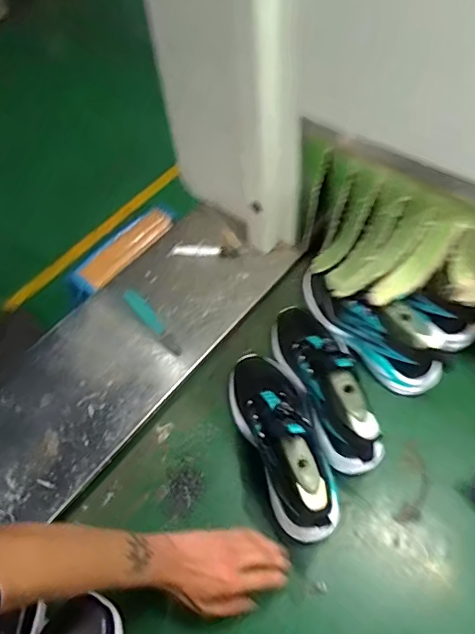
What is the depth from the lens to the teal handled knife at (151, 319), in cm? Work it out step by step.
Edge pixels: (127, 289), (177, 356)
Real size across the line of sight ~ 13.7 cm
Size in pixels = sqrt((177 - 127)**2 + (356 - 289)**2) = 84 px
Focal length ~ 470 px
Depth = focal length * real size / size in pixels = 470 * 13.7 / 84 = 76.7 cm
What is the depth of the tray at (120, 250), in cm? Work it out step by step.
Edge pixels: (71, 294), (168, 210)
Real size across the line of sight ~ 34.8 cm
Size in pixels = sqrt((168 - 71)**2 + (294 - 210)**2) = 128 px
Depth = focal length * real size / size in pixels = 470 * 34.8 / 128 = 127.8 cm
